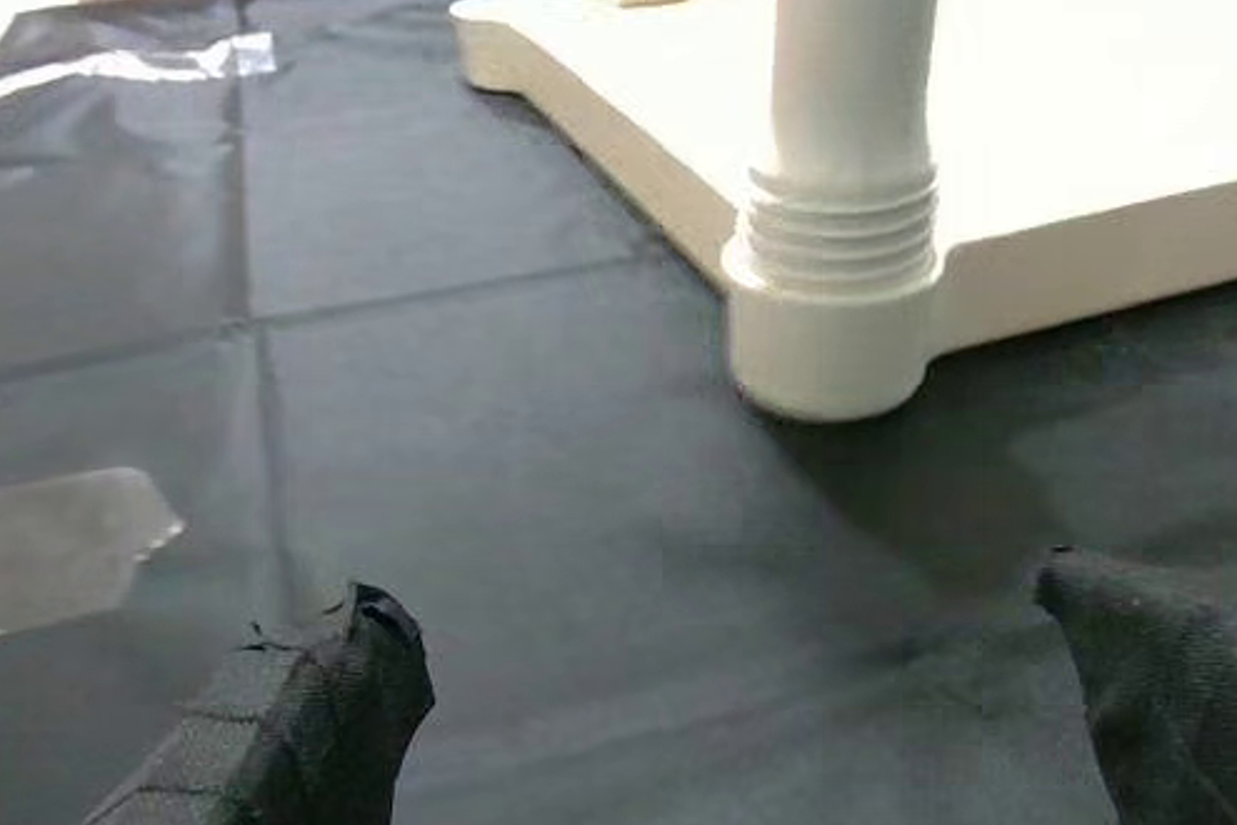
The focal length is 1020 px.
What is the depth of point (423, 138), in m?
0.451
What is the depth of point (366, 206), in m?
0.388
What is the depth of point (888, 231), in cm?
22.5
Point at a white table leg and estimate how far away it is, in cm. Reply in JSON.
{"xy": [830, 266], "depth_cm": 23.0}
